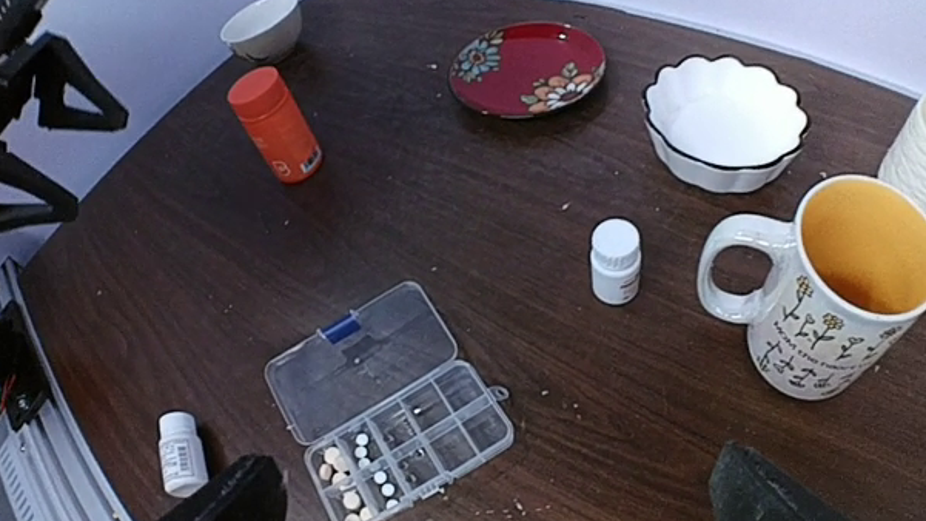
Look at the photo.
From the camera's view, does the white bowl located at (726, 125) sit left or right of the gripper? Right.
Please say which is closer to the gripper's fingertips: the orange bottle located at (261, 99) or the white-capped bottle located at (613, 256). The white-capped bottle.
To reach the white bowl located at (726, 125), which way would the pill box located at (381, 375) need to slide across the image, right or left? Right.
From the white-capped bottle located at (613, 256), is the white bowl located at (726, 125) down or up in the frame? Up.
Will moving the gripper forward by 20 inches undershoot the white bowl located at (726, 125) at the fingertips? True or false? False.
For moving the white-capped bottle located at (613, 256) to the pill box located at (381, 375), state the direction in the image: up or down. Down.
